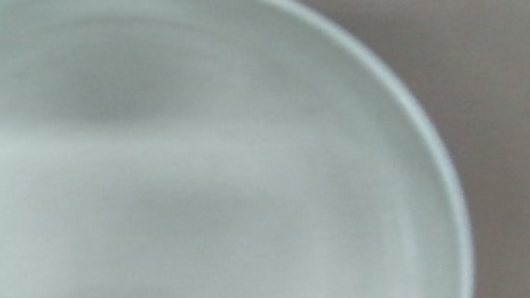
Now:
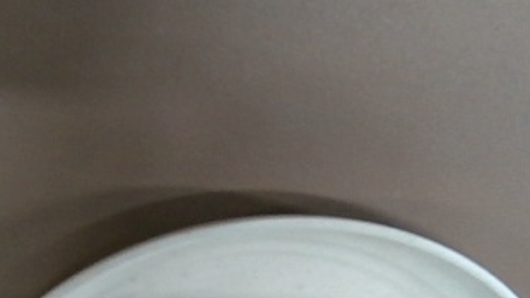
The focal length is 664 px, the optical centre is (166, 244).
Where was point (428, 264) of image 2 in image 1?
[268, 28]
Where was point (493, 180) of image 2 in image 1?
out of view
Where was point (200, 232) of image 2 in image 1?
out of view
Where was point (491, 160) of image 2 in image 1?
out of view
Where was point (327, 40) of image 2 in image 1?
out of view
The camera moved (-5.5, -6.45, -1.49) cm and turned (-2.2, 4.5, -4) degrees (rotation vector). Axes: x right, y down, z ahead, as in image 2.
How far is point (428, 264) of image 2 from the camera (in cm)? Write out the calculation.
Match in image 1: (268, 28)
Lens distortion: small
With the camera's turn undone = (268, 28) rotated by (2.2, -4.5, 4) degrees = (232, 8)
Disparity in y = 8 - 264 = -256 px
Pixels from centre = 8 - 244 = -236 px
Depth = (focal length · move down - pixels from centre · move ahead) / disparity = (664 · (-6.45) - (-236) · (-1.49)) / (-256) = (-4282.8 - 351.64) / (-256) = -4634.44 / (-256) = 18.1 cm
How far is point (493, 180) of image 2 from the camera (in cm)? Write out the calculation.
Match in image 1: out of view, so can't triangulate
Depth ≈ 19.0 cm
